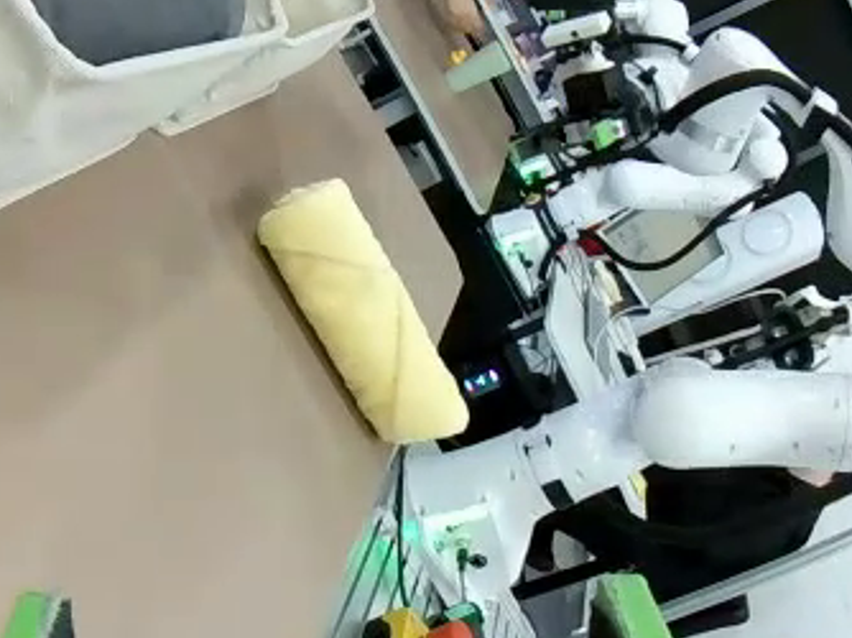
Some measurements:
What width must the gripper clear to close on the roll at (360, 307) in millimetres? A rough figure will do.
81
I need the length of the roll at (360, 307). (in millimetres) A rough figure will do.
221
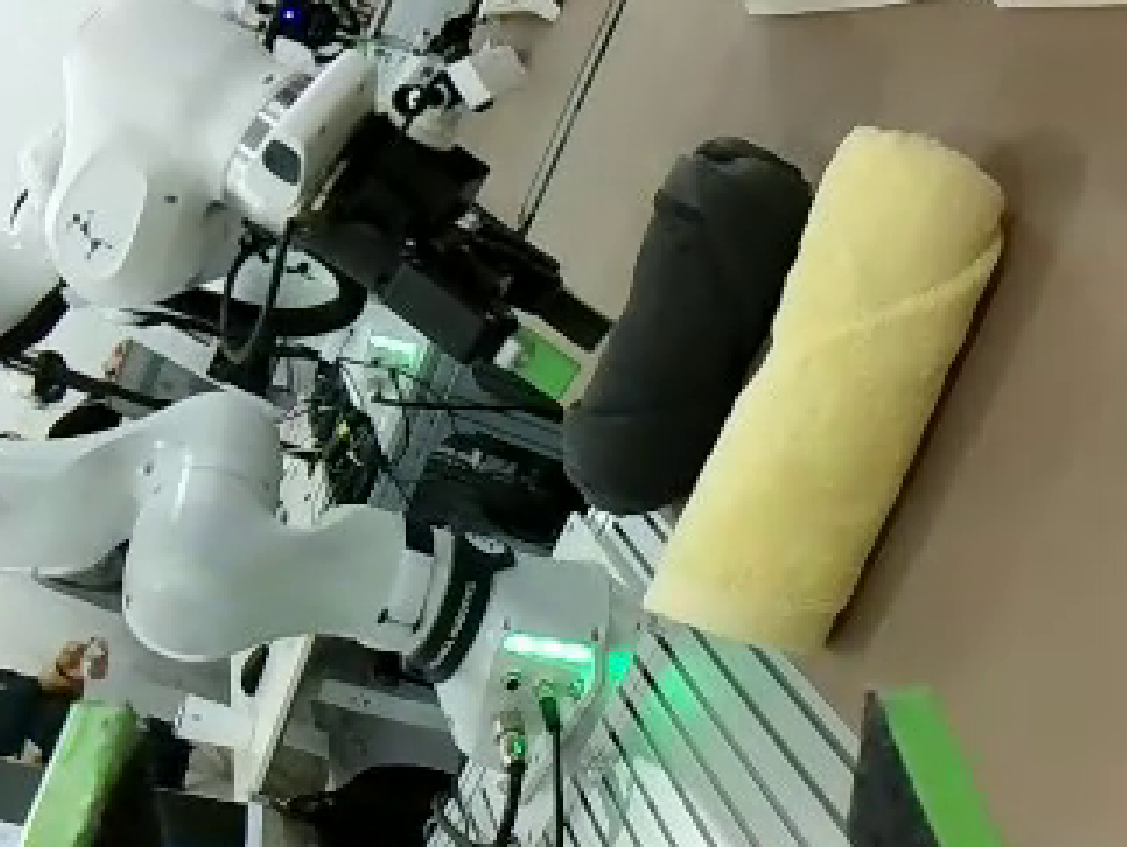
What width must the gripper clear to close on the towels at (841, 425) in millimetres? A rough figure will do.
74
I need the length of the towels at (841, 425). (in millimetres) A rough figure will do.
214
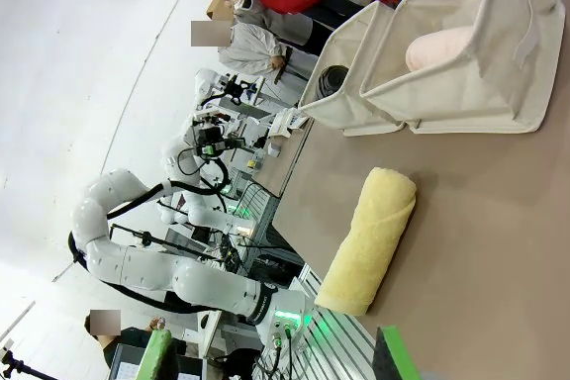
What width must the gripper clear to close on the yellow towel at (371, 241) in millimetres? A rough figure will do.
72
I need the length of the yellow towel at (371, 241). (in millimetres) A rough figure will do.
212
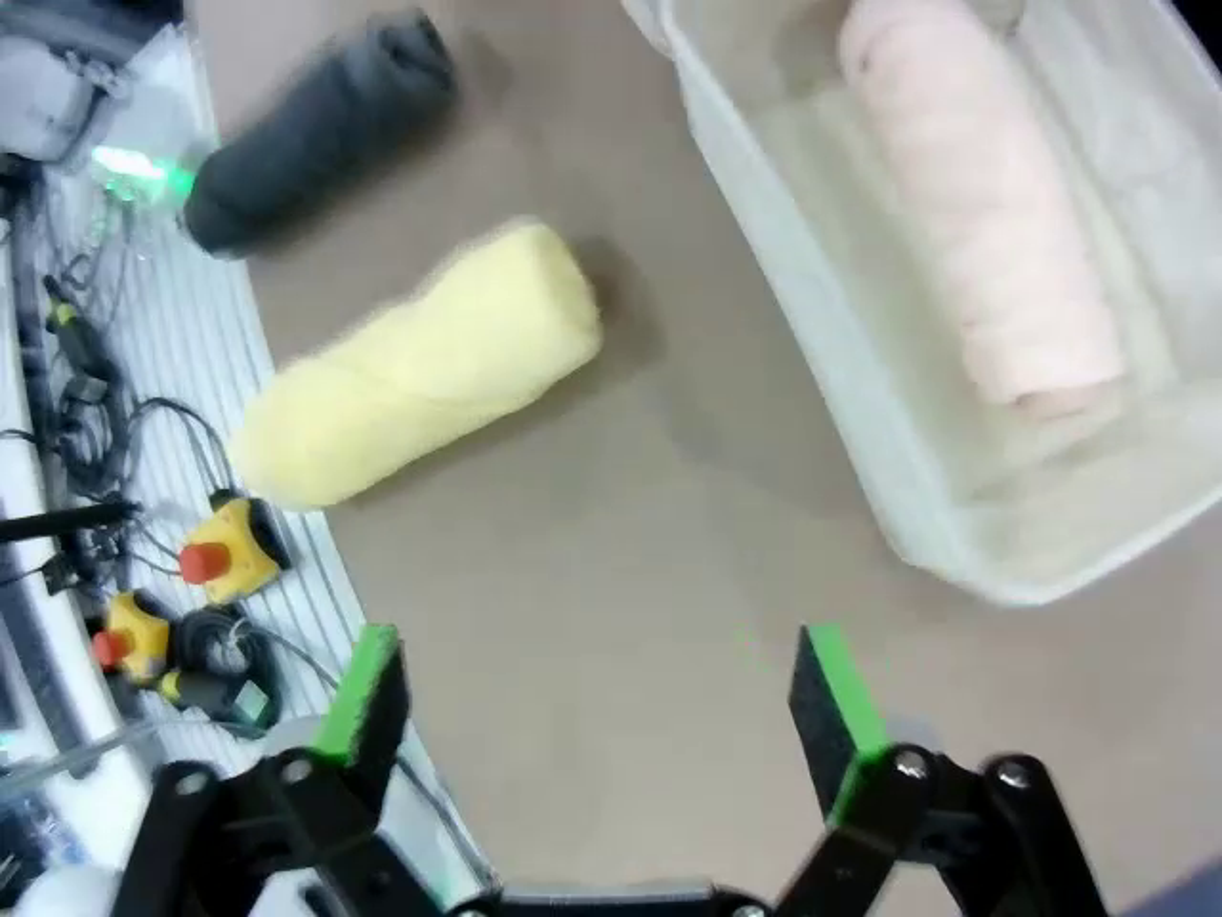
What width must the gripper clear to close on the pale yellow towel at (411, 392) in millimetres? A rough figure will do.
80
